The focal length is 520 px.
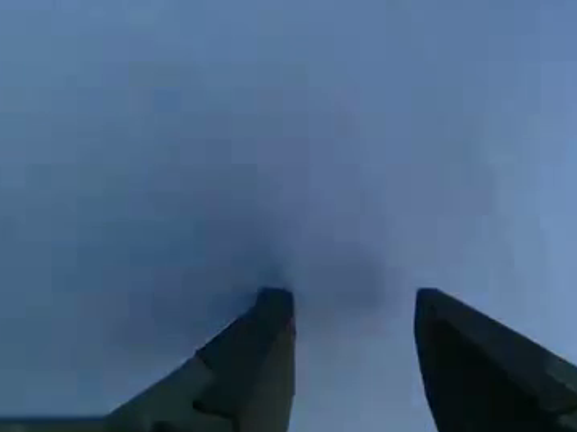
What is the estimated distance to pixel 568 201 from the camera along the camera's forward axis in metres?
0.112

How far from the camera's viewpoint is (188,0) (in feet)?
0.285

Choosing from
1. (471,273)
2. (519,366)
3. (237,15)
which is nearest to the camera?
(519,366)

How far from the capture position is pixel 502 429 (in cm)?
6.7

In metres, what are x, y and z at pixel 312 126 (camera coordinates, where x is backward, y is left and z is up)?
(-0.096, -0.005, 0.016)

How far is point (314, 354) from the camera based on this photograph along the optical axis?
107 mm

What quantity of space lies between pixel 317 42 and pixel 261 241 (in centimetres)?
3.8

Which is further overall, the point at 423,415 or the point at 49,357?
the point at 423,415

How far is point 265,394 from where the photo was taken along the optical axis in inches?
2.78

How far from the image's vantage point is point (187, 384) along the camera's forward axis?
0.065 meters

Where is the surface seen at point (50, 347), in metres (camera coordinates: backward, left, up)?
(-0.095, 0.043, -0.024)

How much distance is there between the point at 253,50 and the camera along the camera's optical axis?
9.1 centimetres

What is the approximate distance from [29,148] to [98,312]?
0.031 metres

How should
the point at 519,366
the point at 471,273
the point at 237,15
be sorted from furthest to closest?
the point at 471,273 → the point at 237,15 → the point at 519,366

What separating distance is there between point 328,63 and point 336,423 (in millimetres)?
75

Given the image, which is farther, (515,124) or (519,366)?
(515,124)

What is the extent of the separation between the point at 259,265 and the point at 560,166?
0.068m

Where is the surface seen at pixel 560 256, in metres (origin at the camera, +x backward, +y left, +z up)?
(-0.115, -0.062, -0.009)

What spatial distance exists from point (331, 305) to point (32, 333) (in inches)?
2.19

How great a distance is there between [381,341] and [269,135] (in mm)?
50

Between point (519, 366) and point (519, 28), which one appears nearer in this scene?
point (519, 366)

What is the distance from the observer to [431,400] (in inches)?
3.72

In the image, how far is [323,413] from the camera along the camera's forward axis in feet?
0.363
